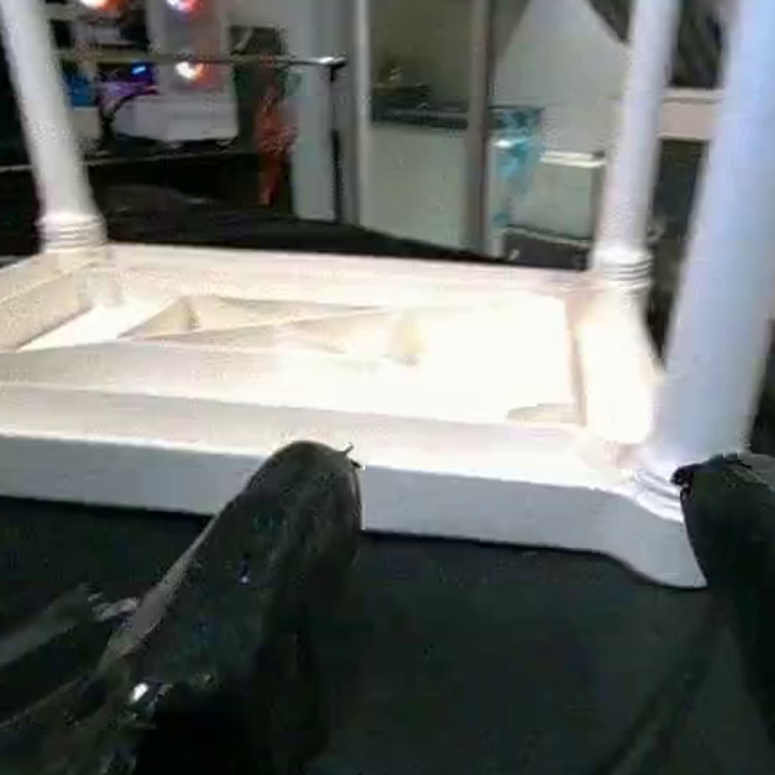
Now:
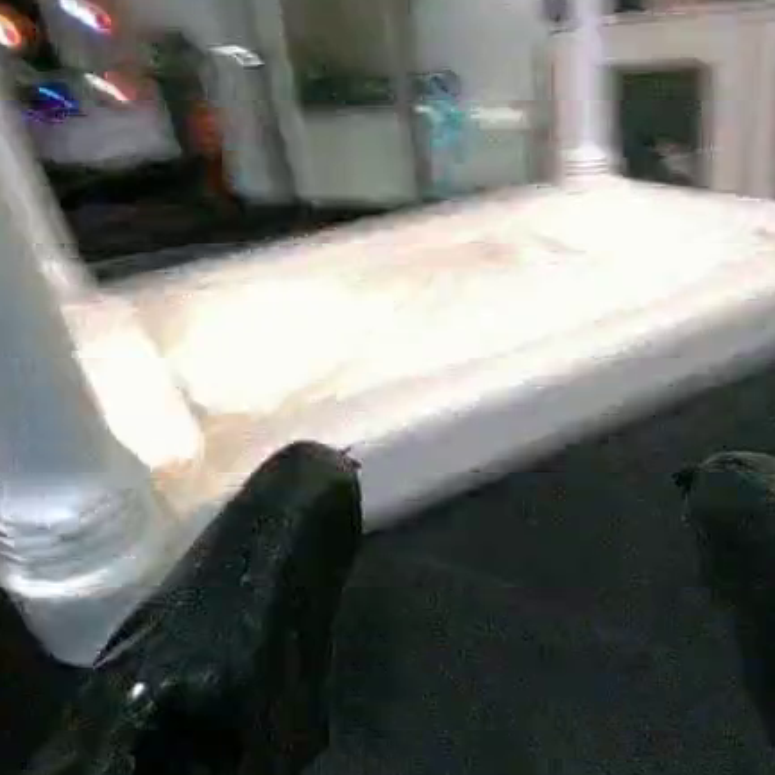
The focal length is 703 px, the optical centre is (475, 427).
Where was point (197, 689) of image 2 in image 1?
on the gripper
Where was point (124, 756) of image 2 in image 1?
on the gripper
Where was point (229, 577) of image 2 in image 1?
on the gripper
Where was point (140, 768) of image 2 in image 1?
on the gripper
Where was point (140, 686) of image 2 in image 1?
on the gripper
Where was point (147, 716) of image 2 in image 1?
on the gripper
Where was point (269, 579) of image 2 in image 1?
on the gripper
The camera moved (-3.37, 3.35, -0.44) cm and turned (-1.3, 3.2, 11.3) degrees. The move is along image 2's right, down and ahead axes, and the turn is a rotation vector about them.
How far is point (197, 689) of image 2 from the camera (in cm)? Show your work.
In image 1: it moves with the camera, so can't triangulate
Depth ≈ 5.6 cm
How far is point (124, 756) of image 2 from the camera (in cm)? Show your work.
In image 1: it moves with the camera, so can't triangulate
Depth ≈ 5.2 cm
